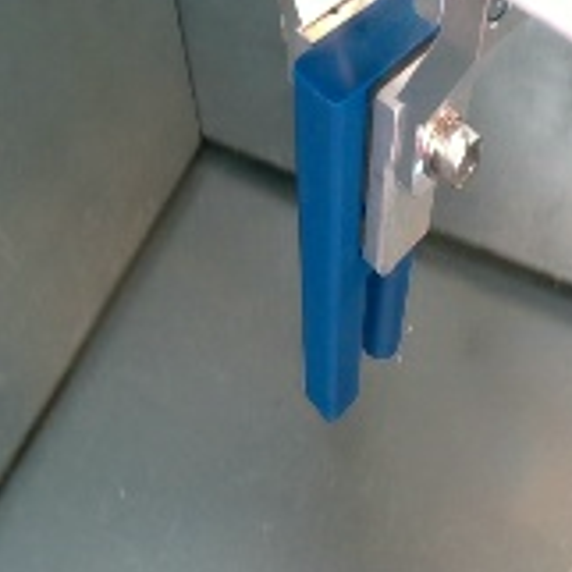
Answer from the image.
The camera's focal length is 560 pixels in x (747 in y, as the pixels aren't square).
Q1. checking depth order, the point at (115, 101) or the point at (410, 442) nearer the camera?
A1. That's the point at (410, 442).

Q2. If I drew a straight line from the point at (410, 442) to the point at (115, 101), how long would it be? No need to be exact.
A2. Around 18 centimeters, point to point.

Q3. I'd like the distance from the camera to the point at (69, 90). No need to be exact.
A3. Somewhere near 26 centimeters.

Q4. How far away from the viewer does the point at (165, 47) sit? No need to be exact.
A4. 30 centimeters or so.

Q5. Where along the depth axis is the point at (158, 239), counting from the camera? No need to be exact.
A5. Approximately 29 centimeters.

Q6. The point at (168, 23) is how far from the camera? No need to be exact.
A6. Looks like 30 centimeters.

